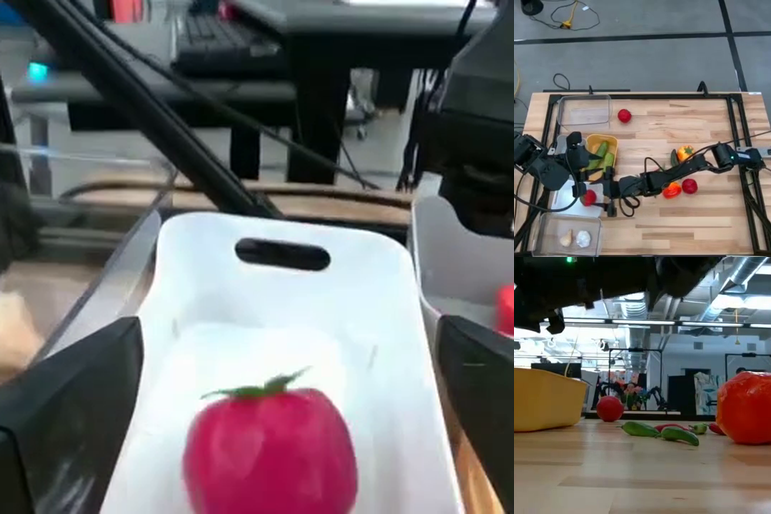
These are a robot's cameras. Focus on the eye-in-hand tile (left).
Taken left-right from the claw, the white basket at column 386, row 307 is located 7 cm to the right.
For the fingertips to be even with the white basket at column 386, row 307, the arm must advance 14 cm.
